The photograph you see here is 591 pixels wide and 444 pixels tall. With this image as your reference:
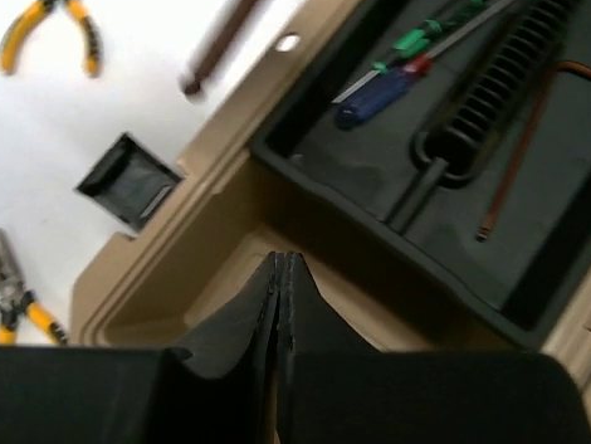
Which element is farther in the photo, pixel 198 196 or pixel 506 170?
pixel 506 170

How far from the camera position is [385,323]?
0.43 m

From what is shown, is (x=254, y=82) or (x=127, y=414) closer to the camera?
(x=127, y=414)

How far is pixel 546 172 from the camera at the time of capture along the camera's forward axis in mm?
328

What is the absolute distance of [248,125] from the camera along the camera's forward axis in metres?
0.29

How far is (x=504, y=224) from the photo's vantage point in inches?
12.76

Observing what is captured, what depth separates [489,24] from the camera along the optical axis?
1.131 ft

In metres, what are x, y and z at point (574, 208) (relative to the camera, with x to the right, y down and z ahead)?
(0.182, -0.009, 0.315)

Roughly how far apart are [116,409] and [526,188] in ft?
1.12

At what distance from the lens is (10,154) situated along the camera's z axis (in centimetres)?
48.0

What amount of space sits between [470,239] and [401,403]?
1.022ft

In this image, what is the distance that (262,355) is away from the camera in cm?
7.9

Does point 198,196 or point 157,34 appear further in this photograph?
point 157,34

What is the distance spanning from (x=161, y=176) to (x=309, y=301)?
9.92 inches

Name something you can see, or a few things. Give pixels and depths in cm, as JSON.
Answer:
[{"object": "ribbed black handle", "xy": [507, 64], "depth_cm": 29.0}]

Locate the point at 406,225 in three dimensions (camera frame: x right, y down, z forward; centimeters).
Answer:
(7.1, 0.2, 31.5)

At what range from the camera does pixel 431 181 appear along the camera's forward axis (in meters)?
0.31

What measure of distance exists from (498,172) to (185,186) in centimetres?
20.6
